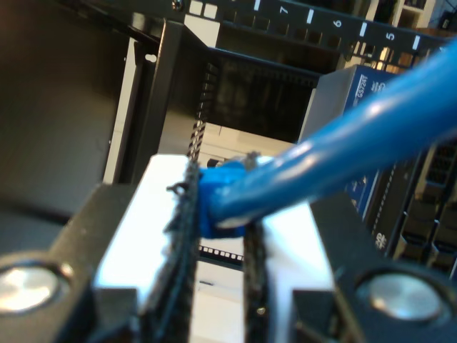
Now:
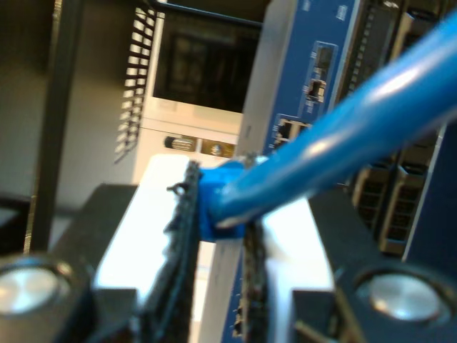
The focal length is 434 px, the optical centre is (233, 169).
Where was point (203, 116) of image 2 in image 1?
[246, 139]
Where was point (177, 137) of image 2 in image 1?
[220, 160]
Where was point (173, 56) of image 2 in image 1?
[221, 82]
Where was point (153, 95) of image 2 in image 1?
hidden
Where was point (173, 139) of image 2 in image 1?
[216, 161]
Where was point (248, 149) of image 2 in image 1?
hidden
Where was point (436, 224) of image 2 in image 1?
out of view
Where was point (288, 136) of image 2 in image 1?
hidden
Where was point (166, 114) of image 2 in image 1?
[210, 137]
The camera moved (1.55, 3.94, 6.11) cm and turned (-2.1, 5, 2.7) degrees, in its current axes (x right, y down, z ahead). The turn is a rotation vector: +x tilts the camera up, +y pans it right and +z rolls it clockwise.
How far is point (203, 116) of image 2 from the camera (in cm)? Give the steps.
In image 1: (246, 139)
Lens distortion: small
Corrected for the turn = (246, 139) rotated by (2.1, -5, -2.7) degrees = (206, 123)
Shift in y = 123 - 116 = 7 px, too small to triangulate
Depth ≈ 266.3 cm
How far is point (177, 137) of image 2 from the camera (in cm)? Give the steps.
In image 1: (220, 160)
Lens distortion: small
Corrected for the turn = (220, 160) rotated by (2.1, -5, -2.7) degrees = (181, 145)
Shift in y = 145 - 137 = 8 px, too small to triangulate
Depth ≈ 271.6 cm
